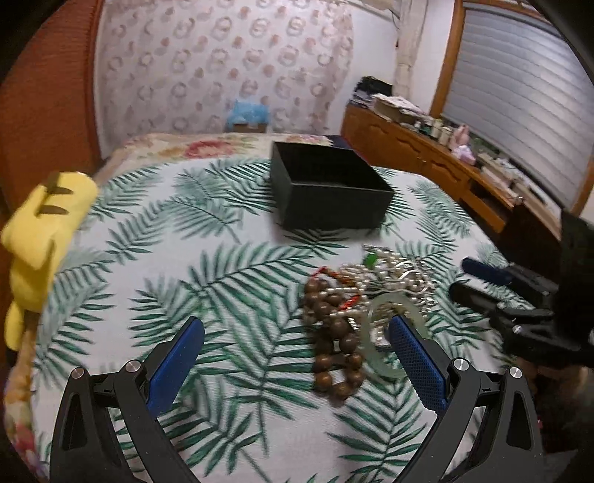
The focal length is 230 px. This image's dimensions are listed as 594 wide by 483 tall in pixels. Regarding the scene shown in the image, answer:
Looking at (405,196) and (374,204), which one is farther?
(405,196)

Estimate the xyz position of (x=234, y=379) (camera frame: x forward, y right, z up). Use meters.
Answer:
(0.133, -0.042, -0.085)

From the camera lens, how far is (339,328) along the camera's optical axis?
0.149m

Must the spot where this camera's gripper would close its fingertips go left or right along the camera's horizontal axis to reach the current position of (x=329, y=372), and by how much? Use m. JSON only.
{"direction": "right", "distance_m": 0.024}

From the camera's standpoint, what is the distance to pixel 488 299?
0.401 feet

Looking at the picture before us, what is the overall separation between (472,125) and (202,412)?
2123 mm

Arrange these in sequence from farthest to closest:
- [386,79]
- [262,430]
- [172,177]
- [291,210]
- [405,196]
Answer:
1. [386,79]
2. [405,196]
3. [172,177]
4. [291,210]
5. [262,430]

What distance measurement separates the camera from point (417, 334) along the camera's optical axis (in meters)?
0.087

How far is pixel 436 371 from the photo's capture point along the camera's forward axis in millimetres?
64

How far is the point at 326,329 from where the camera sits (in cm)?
16.3

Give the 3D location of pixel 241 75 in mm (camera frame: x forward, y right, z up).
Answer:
(1506, -476, 1545)

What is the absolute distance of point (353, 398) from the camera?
135 millimetres

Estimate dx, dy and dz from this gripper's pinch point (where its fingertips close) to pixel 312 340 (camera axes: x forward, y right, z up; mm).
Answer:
(34, 12, -32)

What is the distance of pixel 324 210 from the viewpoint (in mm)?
237

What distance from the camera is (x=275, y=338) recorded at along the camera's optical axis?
0.527ft

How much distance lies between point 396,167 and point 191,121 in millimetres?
1785

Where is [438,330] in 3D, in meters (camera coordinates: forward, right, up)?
(0.185, 0.140, -0.076)

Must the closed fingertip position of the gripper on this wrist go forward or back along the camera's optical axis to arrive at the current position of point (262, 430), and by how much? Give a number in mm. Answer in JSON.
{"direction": "back", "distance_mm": 19}

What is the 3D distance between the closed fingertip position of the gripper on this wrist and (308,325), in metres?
0.049

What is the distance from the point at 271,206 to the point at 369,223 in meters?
0.122

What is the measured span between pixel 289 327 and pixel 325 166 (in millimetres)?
252

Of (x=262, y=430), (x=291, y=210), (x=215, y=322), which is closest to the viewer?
(x=262, y=430)

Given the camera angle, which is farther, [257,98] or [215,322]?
[257,98]

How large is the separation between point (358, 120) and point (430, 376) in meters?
2.291

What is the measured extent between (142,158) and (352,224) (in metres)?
1.105

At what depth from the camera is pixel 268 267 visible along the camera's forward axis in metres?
0.208
